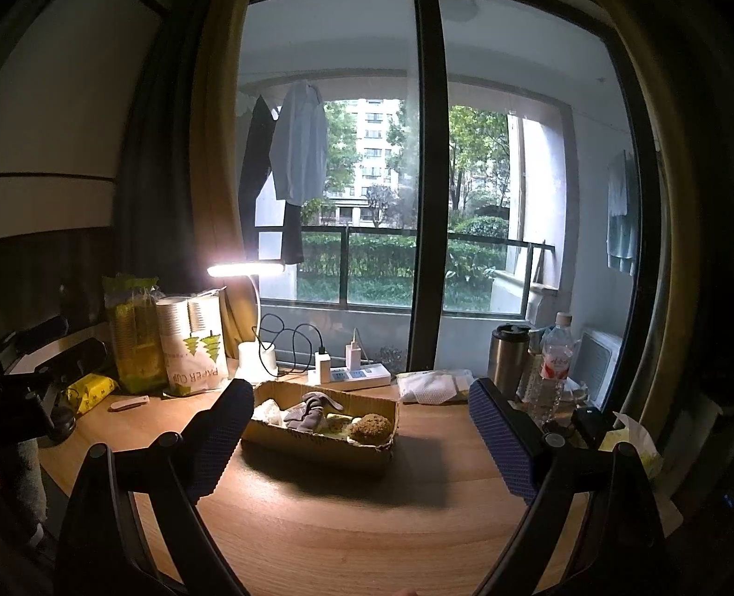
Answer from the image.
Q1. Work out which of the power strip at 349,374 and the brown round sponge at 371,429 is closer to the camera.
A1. The brown round sponge, by the look of it.

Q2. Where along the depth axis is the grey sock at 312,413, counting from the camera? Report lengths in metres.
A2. I'd estimate 0.418 m.

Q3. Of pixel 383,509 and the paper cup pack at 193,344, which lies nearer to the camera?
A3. That would be pixel 383,509.

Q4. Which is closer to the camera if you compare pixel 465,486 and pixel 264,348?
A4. The closer one is pixel 465,486.

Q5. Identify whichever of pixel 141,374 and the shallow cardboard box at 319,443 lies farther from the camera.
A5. Pixel 141,374, by depth.

